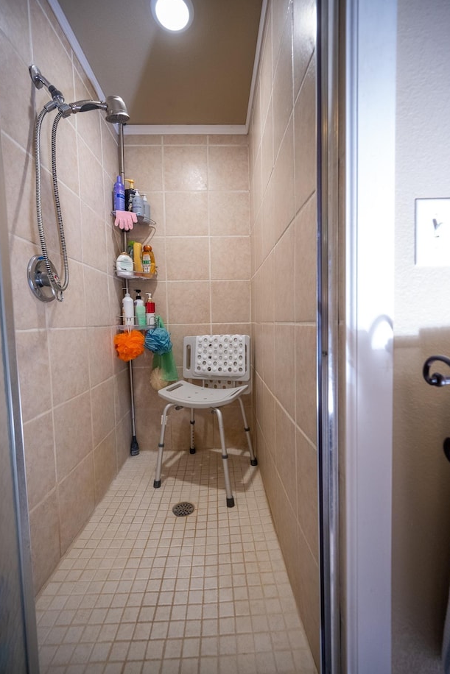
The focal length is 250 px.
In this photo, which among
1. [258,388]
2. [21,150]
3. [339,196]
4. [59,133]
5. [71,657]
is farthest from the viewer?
[258,388]

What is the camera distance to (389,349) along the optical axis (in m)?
0.45

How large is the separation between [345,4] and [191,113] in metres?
1.47

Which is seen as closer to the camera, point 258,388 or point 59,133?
point 59,133

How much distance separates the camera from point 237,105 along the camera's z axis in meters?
1.50

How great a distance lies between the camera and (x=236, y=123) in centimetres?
166

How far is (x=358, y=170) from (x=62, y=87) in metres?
1.35

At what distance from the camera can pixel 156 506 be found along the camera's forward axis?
122 centimetres

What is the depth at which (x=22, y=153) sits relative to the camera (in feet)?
2.70

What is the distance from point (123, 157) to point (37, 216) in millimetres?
1138

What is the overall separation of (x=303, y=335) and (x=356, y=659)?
619 millimetres

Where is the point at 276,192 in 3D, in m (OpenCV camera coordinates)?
(0.19, -0.53, 0.93)

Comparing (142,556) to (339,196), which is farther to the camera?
(142,556)

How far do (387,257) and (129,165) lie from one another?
1842 mm

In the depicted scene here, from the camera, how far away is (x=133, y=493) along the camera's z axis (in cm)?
132

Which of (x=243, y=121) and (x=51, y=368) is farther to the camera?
(x=243, y=121)

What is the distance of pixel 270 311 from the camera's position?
1091mm

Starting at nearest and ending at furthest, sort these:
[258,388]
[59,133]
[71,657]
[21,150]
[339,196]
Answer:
[339,196], [71,657], [21,150], [59,133], [258,388]

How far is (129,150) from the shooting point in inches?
66.2

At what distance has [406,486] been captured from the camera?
1.58 ft

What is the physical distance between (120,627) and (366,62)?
1432 millimetres

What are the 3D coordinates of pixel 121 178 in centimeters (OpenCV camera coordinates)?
(-65, -100, 160)

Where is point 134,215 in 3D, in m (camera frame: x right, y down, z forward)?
(-0.55, -0.74, 1.54)
